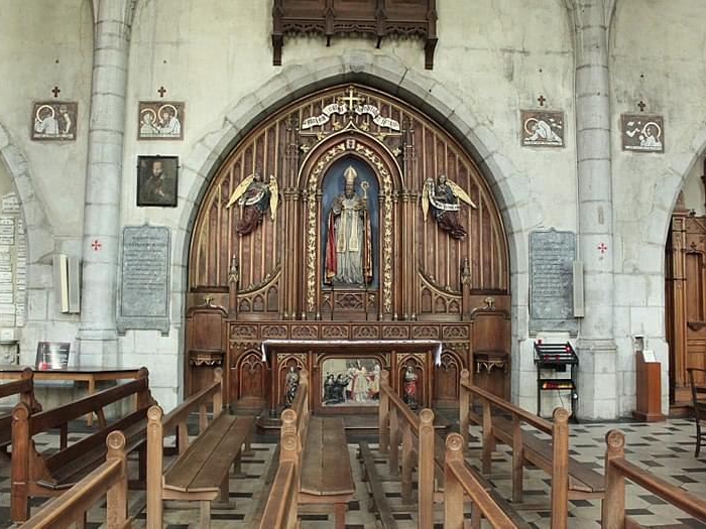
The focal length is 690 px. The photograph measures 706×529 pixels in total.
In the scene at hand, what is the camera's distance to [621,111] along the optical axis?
9.25 metres

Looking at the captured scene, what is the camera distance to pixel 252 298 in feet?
30.6

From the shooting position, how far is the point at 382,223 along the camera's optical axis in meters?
9.53

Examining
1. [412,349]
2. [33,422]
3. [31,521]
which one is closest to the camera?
[31,521]

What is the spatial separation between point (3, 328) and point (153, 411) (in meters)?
6.66

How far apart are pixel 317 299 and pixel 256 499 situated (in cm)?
445

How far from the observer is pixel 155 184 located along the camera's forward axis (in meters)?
8.82

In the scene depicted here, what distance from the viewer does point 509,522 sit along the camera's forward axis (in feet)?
7.76

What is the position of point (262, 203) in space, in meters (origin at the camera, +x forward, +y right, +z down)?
(9.29, -1.22, -0.83)

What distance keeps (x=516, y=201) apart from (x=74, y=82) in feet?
19.7

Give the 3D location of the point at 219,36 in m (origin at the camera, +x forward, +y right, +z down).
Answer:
(9.13, -1.78, -3.03)

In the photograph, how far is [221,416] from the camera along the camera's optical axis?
5.88 meters

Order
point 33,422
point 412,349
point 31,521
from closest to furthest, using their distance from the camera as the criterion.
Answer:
point 31,521, point 33,422, point 412,349

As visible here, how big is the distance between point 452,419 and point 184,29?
6.16 metres

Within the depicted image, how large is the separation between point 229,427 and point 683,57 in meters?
7.92

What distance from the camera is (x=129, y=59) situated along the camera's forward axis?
8.96 metres

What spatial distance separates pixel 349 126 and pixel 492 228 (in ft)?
8.01

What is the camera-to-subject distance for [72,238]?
28.5 feet

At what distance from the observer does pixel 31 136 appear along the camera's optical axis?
8.79 m

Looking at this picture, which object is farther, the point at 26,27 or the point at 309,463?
the point at 26,27

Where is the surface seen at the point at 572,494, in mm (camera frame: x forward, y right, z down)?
(4050, 1290, 1353)

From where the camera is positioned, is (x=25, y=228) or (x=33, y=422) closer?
(x=33, y=422)
